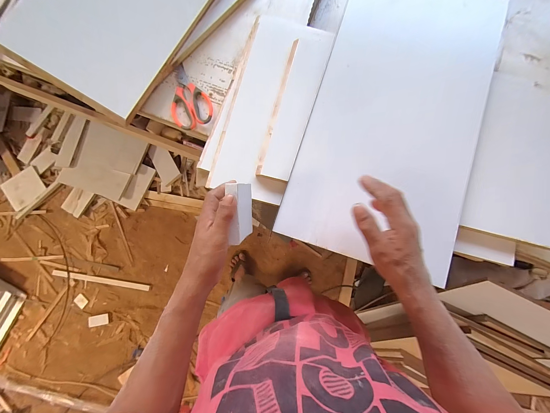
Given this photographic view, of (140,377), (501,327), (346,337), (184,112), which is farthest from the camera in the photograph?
(501,327)

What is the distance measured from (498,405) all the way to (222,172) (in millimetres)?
477

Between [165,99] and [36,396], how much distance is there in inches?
63.09

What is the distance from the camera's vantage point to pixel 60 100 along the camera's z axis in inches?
29.94

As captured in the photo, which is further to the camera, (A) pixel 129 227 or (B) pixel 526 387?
(A) pixel 129 227

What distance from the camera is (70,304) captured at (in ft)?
3.966

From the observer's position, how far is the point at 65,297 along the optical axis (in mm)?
1224

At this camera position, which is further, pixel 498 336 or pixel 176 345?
pixel 498 336

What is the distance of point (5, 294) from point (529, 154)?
2.084 meters

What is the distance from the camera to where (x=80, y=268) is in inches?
49.07

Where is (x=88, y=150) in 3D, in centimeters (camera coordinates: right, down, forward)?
(-97.3, -29.4, 122.5)

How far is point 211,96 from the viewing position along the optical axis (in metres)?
0.512

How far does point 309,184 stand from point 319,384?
28.1cm

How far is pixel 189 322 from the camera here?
0.922ft

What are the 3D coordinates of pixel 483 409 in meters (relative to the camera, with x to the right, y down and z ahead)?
(0.216, 0.210, 0.243)

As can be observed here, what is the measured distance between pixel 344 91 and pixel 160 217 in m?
1.170

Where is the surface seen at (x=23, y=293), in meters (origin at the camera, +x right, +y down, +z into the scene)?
(-1.333, 0.460, 1.244)

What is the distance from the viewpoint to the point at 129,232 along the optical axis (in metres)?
1.263

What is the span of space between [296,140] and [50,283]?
156.5 cm

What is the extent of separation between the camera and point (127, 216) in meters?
1.276

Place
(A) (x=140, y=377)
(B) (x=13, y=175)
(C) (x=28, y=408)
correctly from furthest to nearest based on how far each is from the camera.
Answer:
(B) (x=13, y=175)
(C) (x=28, y=408)
(A) (x=140, y=377)

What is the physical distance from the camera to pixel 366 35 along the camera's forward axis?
435 mm

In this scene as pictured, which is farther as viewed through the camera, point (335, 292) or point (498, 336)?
point (335, 292)
